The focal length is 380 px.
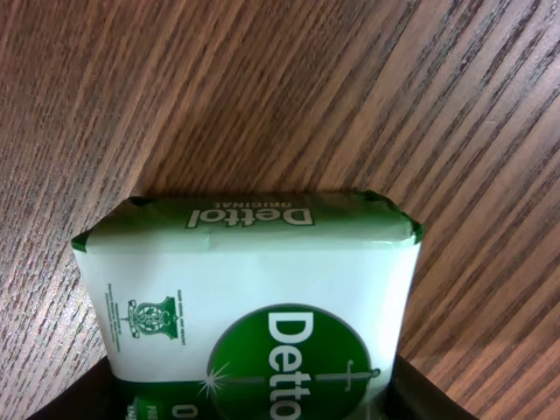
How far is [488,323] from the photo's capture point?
95mm

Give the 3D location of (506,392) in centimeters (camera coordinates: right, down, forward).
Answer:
(6.1, 4.9, 10.3)

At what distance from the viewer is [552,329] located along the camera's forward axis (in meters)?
0.10

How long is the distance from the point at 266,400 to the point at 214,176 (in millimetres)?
45

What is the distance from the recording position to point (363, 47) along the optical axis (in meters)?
0.07

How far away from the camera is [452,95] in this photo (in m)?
0.08

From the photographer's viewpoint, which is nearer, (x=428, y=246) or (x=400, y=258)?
(x=400, y=258)

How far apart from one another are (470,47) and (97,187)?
0.08 meters

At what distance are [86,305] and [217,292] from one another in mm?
51

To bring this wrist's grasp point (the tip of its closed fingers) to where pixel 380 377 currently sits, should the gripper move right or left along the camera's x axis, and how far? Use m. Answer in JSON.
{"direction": "right", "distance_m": 0.022}

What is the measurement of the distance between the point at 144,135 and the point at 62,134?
0.057 ft

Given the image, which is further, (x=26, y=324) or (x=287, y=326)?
(x=26, y=324)

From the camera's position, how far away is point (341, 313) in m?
0.06

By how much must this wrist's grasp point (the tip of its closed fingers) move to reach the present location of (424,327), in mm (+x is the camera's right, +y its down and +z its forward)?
(40, -5, 0)

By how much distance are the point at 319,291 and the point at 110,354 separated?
0.123ft

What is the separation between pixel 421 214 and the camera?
0.09m

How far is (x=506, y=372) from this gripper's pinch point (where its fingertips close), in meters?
0.06

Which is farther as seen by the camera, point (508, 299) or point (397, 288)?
point (508, 299)

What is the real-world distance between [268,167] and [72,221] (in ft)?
0.15

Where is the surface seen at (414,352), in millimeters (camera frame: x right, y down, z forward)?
(34, 37, 98)

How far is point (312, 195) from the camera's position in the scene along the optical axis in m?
0.08

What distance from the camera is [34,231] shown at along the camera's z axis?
85 mm

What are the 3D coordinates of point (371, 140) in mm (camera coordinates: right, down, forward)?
(19, -14, 79)

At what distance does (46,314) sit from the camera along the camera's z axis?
0.304 feet
